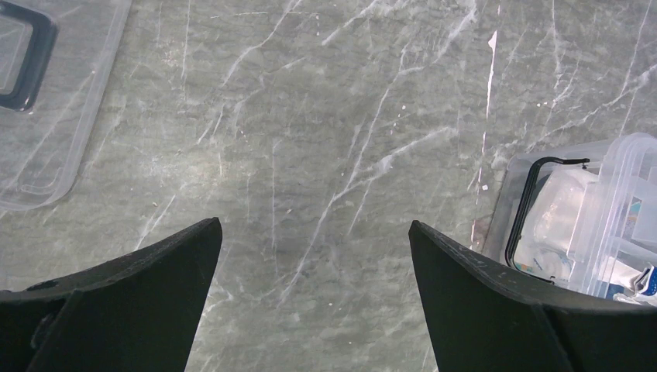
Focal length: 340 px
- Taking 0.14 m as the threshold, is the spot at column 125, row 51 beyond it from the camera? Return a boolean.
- True
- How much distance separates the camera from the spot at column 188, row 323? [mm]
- 118 mm
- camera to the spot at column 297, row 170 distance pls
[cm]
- 31.5 cm
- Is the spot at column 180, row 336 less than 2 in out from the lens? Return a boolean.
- False
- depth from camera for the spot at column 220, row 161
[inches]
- 11.7 in
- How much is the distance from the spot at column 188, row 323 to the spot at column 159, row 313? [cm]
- 2.4 cm
